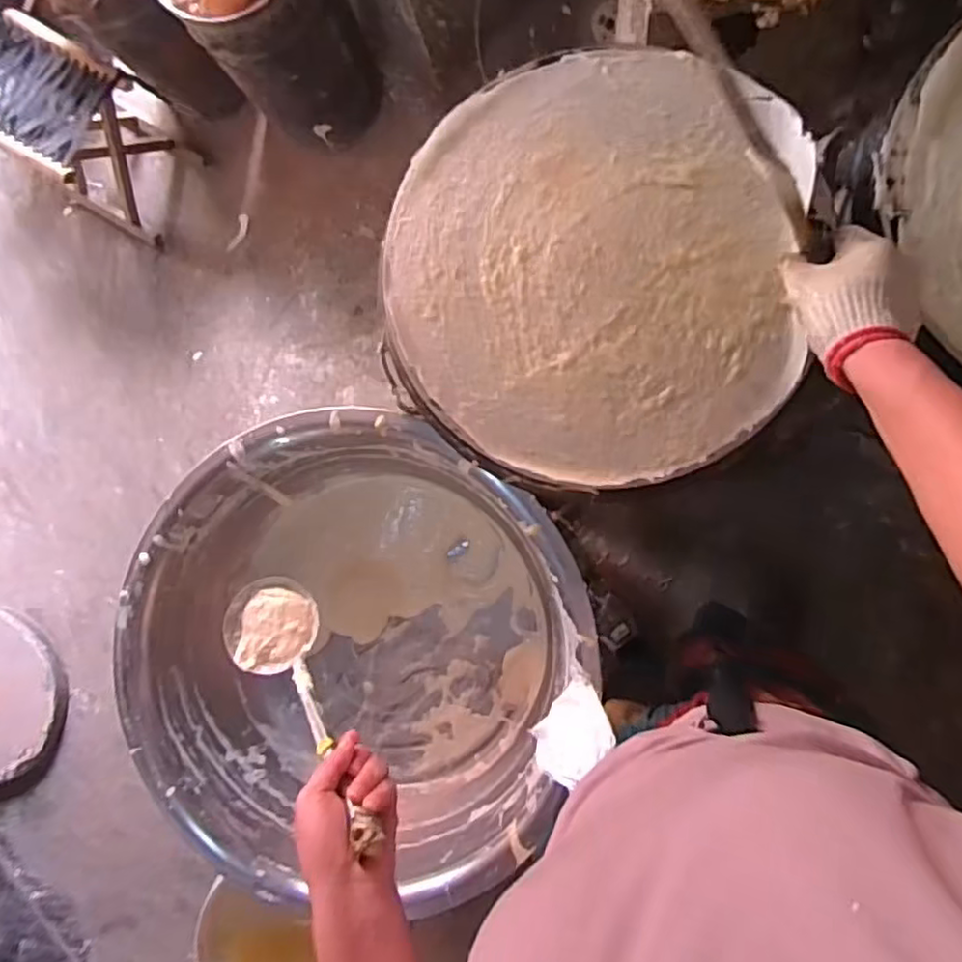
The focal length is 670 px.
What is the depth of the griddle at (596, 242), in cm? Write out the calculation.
Edges: (593, 48), (593, 490)
Physical span ≈ 39.1 cm
Span in pixels = 490 - 48 = 442 px
Distance = focal length * physical span / span in pixels = 670 * 39.1 / 442 = 59.3 cm
